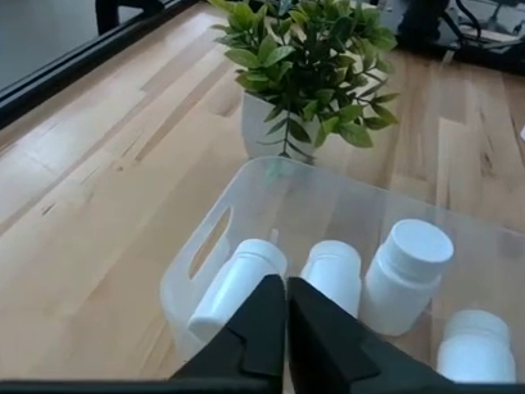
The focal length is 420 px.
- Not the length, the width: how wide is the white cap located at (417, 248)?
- roughly 3.5 centimeters
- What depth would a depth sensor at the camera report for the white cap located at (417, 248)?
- roughly 23.9 centimeters
